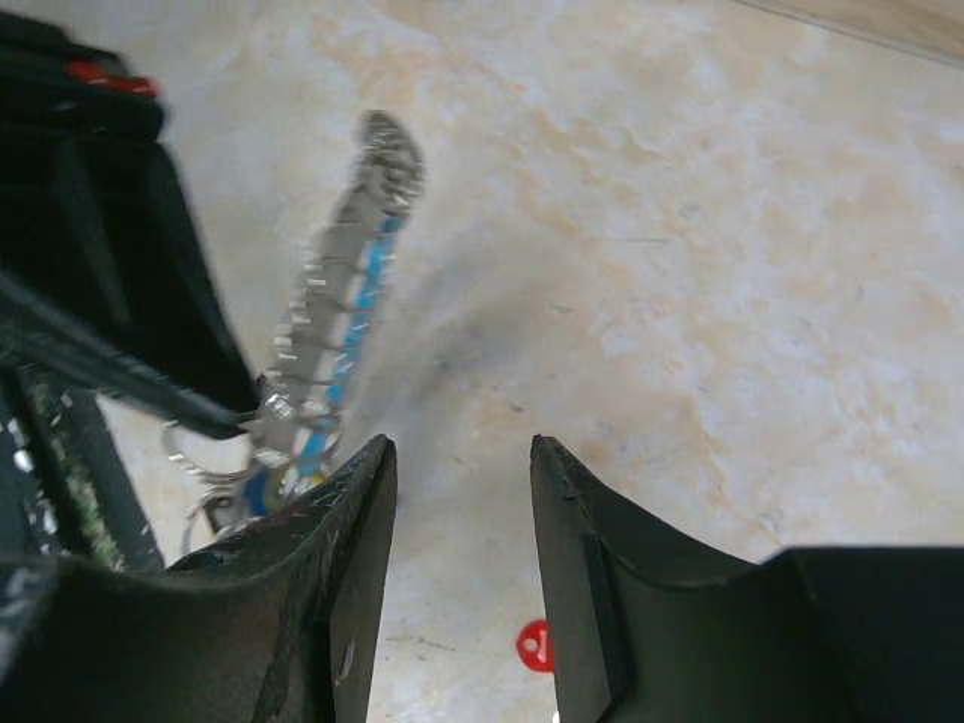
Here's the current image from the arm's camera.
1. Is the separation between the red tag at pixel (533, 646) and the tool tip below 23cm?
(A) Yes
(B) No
(A) Yes
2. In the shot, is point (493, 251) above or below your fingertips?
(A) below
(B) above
(B) above
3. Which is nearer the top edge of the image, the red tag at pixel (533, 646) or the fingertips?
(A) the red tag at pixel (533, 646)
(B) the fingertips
(B) the fingertips
